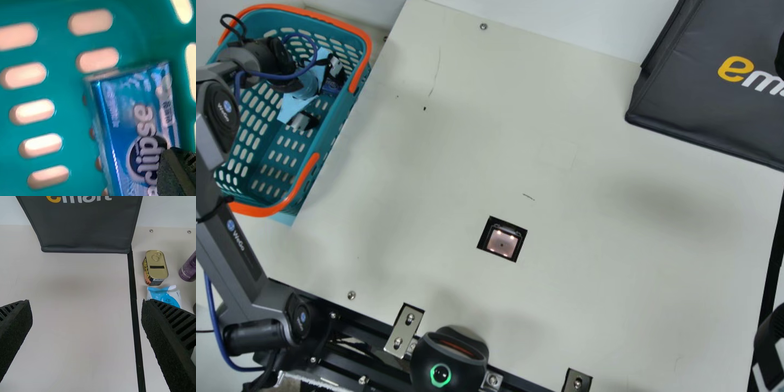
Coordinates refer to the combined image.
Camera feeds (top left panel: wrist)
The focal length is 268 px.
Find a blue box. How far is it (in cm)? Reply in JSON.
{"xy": [134, 135], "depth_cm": 12.6}
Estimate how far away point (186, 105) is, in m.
0.128
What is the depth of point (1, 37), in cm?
12.4
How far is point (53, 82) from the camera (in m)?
0.134
